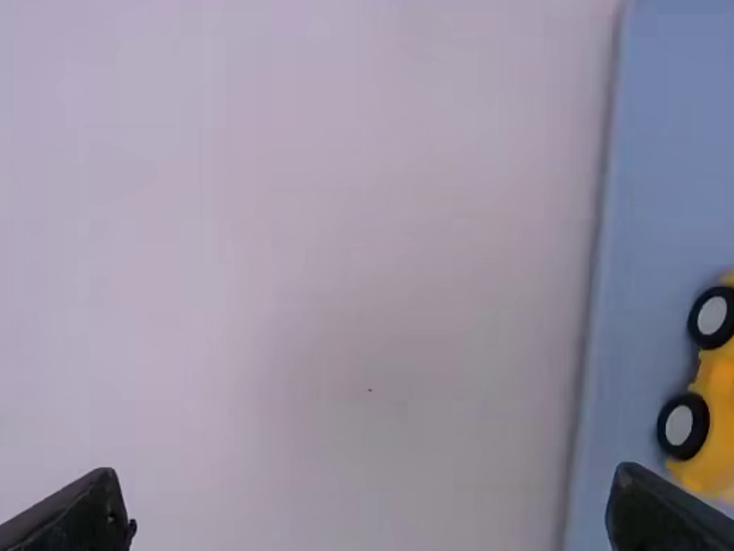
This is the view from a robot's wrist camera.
Q1. What's the z-distance of the point at (73, 361) from the camera?
A1. 23.3 cm

Q2. Give the 3D distance separating the point at (449, 450) and the point at (487, 219).
A2. 10.3 cm

Q3. For this image, determine the depth of the point at (244, 198).
A3. 24.2 cm

Q4. Find the depth of the point at (449, 450).
A4. 24.1 cm

Q5. distance from the point at (303, 209) to the point at (554, 182)?
A5. 11.3 cm

Q6. In this picture, how far from the camera is the point at (303, 209)?
A6. 24.4 cm

Q7. distance camera the point at (487, 219)
A7. 24.9 cm

Q8. Estimate how far from the lens the point at (405, 536) is.
A8. 23.8 cm

